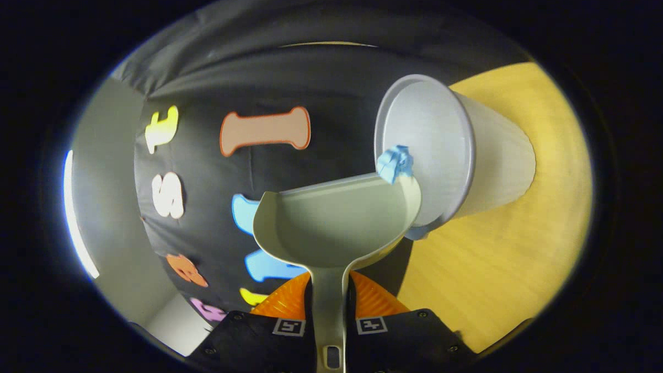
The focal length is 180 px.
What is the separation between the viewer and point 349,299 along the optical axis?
90mm

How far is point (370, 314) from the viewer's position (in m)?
0.071

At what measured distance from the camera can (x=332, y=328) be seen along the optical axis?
7.8 cm

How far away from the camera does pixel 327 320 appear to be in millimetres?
83

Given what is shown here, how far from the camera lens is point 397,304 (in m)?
0.078

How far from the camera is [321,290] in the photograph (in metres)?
0.101

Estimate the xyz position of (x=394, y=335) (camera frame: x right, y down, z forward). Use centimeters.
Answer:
(2.9, 6.9, 4.8)

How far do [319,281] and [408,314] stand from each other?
0.215 ft

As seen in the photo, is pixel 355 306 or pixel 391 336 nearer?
pixel 391 336

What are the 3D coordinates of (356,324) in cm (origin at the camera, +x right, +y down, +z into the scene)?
(1.3, 7.2, 6.0)

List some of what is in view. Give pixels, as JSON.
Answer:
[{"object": "grey dustpan", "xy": [335, 226]}, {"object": "white ribbed garbage bin", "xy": [441, 152]}, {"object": "light blue paper wad", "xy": [394, 163]}]

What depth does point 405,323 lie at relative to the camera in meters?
0.055

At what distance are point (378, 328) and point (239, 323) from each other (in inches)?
2.56

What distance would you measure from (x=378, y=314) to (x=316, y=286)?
0.049 m

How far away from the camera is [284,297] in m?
0.089

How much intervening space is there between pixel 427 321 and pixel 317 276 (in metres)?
0.080

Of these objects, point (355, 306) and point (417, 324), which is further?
point (355, 306)
